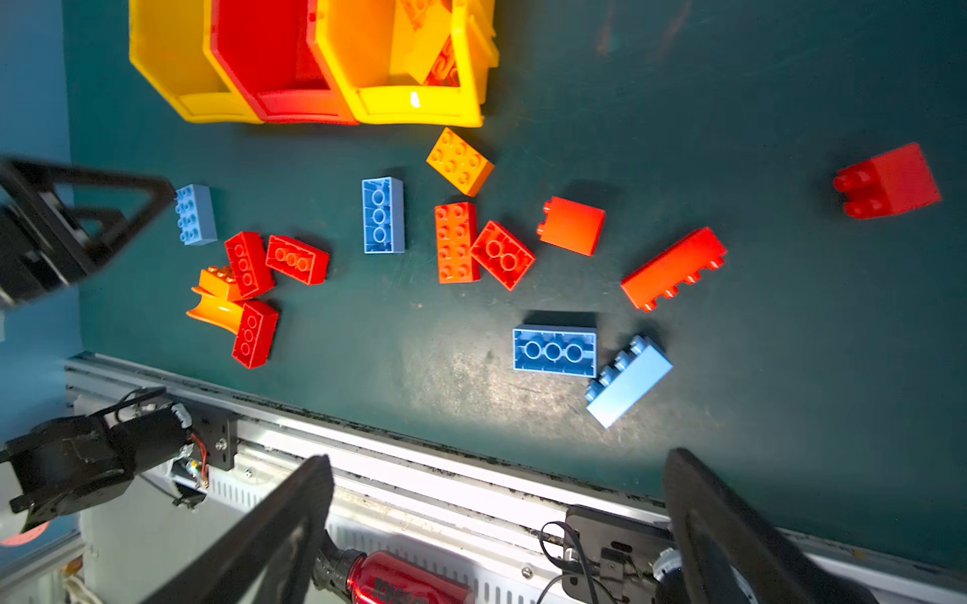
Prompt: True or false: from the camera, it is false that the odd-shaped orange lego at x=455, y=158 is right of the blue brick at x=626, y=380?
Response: True

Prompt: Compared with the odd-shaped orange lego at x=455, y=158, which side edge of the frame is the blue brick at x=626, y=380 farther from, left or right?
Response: Left

